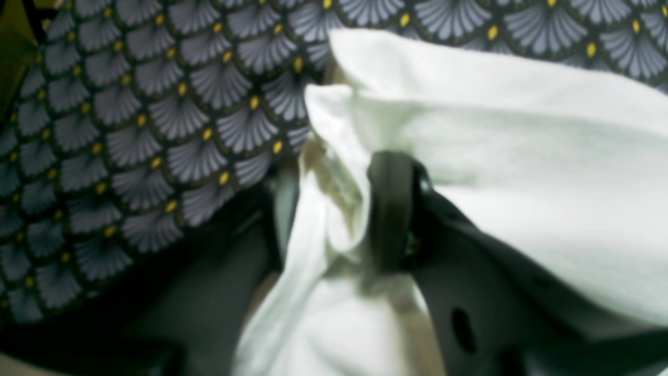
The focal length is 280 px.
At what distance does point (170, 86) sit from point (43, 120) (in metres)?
0.066

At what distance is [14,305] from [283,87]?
0.144 m

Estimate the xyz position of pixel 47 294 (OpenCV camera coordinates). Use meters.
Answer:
(-0.120, 0.043, 0.114)

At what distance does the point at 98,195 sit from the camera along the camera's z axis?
0.117m

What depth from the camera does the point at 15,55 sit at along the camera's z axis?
13.4 cm

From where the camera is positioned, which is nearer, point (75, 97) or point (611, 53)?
point (611, 53)

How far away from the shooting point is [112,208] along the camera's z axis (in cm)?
11.5

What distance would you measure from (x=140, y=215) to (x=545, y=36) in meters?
0.168

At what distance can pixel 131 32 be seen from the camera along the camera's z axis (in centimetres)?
12.6

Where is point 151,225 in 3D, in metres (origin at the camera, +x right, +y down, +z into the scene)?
(-0.074, 0.014, 0.112)

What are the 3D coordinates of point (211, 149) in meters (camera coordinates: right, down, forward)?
(-0.051, -0.017, 0.113)

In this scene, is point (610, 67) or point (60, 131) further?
point (60, 131)

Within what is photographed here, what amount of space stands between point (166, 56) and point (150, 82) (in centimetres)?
1.3

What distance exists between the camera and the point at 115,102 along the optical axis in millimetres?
123

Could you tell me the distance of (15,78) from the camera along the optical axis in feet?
0.436

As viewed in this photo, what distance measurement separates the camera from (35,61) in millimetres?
133

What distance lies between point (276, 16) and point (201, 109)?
0.049 meters

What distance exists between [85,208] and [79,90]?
5.5 centimetres

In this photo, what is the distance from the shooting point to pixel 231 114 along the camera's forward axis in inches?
4.50

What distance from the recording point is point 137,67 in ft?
0.404
